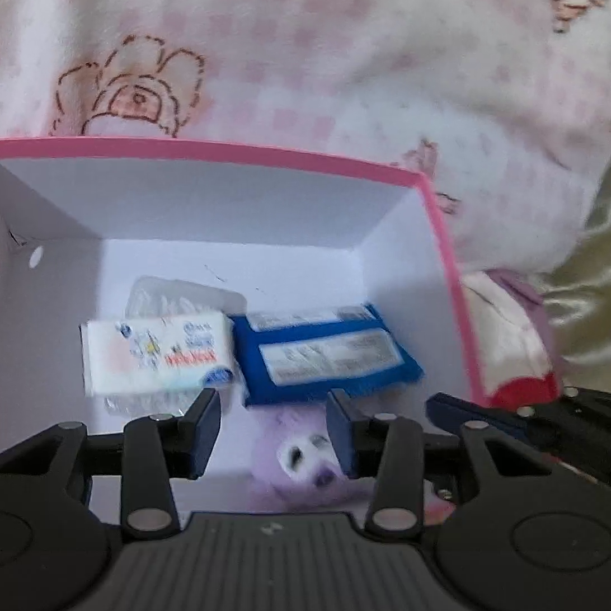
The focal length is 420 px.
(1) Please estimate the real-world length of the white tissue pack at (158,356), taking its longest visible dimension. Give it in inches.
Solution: About 3.2 inches.
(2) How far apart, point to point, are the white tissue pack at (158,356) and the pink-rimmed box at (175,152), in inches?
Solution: About 4.3 inches.
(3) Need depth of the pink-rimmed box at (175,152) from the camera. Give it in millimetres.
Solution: About 213 millimetres.
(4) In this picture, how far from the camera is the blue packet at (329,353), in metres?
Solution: About 0.256 metres.
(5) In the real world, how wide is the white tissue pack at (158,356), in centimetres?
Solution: About 4.0 centimetres.
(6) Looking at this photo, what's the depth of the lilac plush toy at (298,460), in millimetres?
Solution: About 232 millimetres.
